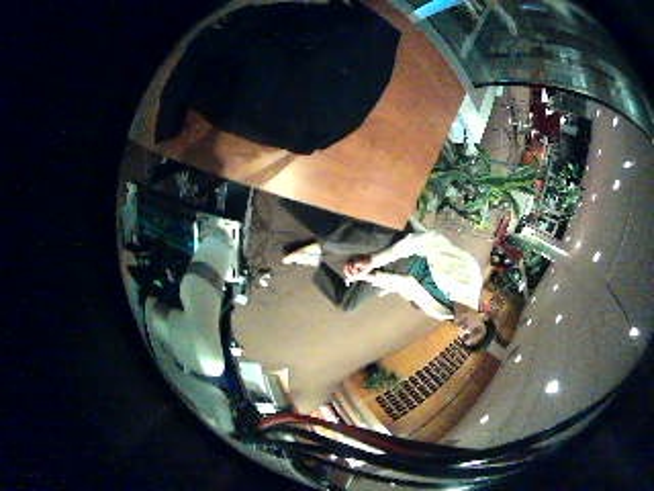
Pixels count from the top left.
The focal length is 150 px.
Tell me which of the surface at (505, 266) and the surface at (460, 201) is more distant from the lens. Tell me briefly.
Farther: the surface at (505, 266)

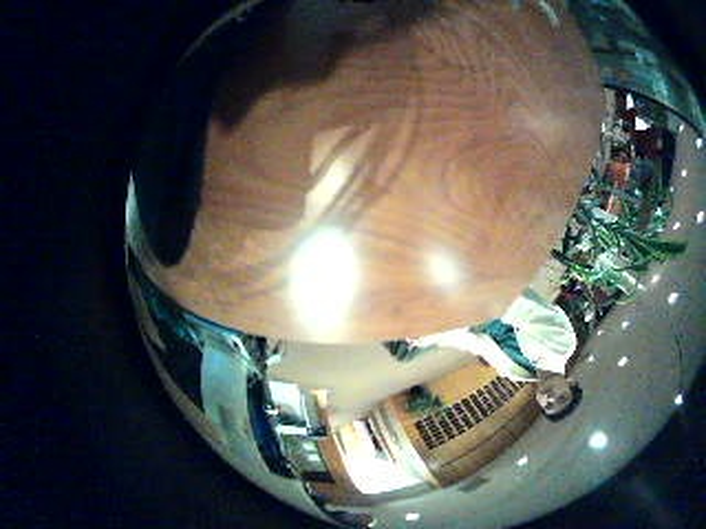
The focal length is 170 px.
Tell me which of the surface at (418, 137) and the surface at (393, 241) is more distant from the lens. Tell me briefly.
Farther: the surface at (393, 241)

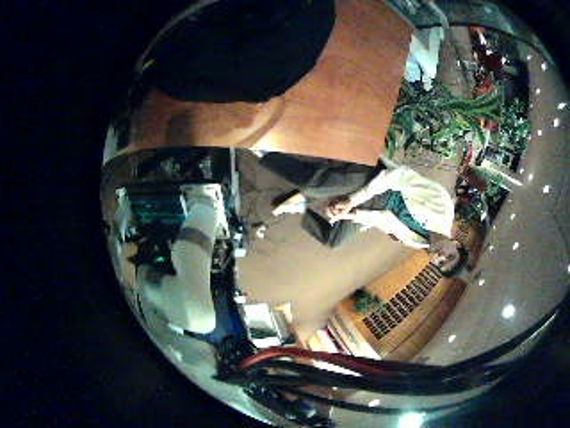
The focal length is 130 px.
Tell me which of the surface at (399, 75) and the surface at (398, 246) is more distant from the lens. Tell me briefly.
Farther: the surface at (398, 246)

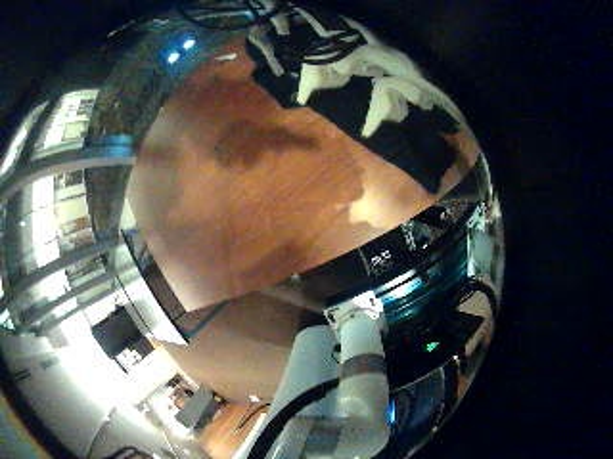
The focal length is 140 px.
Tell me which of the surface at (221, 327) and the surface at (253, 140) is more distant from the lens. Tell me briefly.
Farther: the surface at (221, 327)

